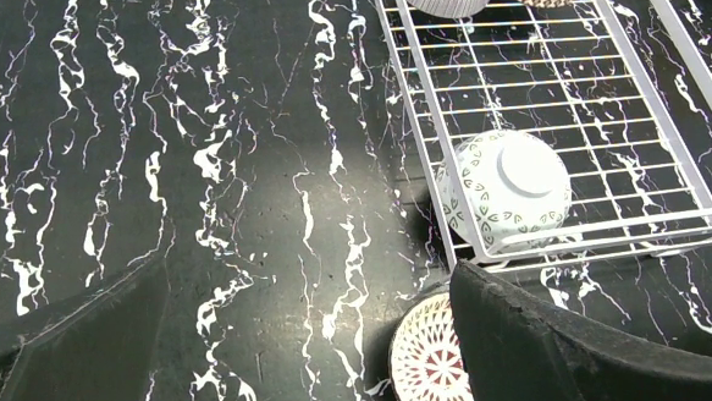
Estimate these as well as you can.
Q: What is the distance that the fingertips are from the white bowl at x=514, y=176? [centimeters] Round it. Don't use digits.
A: Twenty-eight centimetres
